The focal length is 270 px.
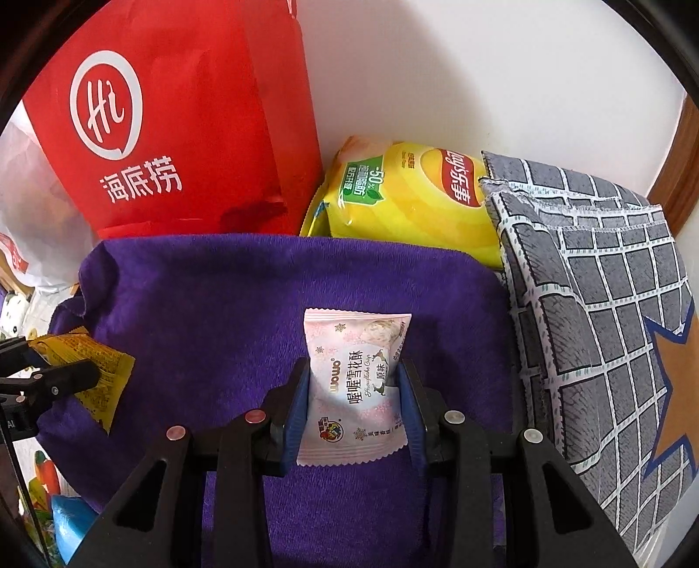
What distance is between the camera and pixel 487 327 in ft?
0.415

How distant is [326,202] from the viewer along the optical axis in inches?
6.46

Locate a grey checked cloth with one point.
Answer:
(612, 284)

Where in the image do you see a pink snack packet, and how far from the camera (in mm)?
(355, 385), 102 mm

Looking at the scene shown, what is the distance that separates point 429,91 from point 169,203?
22.2 cm

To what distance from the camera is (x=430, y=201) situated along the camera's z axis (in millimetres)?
165

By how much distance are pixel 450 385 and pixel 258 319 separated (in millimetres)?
119

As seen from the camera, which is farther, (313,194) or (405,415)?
(313,194)

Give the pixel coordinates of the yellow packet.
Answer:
(115, 370)

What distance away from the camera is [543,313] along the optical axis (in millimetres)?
101

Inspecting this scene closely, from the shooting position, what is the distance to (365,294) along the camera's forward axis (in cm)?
16.1

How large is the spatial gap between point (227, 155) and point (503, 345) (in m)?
0.174

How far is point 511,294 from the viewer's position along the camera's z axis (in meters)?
0.153

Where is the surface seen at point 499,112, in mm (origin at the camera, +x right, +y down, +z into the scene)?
(133, -169, 176)

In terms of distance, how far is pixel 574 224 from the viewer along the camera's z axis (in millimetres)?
145

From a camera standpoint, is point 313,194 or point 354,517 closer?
point 354,517

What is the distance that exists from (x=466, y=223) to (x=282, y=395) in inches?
5.92

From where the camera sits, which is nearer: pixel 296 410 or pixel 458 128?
pixel 296 410

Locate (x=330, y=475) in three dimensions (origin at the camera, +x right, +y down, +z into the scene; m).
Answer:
(-0.012, 0.090, 0.114)

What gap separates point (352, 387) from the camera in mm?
101
